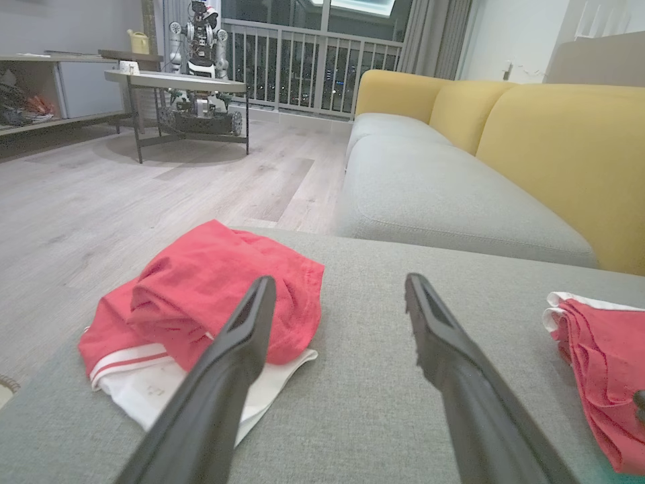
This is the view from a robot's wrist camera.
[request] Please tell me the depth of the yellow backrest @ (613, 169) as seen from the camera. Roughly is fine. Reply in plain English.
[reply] Around 68 centimetres.
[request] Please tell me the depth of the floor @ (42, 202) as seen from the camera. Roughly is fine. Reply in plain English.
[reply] Around 128 centimetres.
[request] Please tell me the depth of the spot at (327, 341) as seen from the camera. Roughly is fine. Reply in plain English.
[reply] Around 30 centimetres.
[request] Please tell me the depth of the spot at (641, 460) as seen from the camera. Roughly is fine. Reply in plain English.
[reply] Around 19 centimetres.
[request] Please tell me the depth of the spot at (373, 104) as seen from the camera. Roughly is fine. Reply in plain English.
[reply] Around 245 centimetres.
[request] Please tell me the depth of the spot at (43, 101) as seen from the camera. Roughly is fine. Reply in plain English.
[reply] Around 178 centimetres.
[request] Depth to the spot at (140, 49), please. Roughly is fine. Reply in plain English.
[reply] I'd estimate 232 centimetres.
